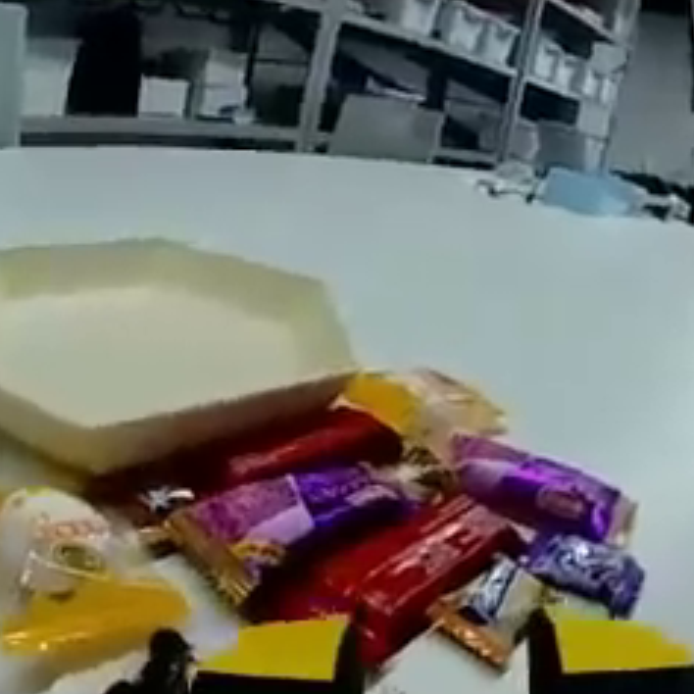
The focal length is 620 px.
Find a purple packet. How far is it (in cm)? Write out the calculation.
Pixel: (539, 492)
Edges: (450, 461), (628, 524)
Span in the image = sqrt((628 - 450)^2 + (524 - 461)^2) = 189 px
Real span ≈ 7.3 cm
Depth = focal length * real span / span in the image = 620 * 7.3 / 189 = 23.9 cm
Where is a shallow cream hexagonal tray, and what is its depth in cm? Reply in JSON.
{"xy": [116, 354], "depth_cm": 26.2}
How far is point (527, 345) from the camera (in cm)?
41.3
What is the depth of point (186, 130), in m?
2.10
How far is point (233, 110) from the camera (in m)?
2.41
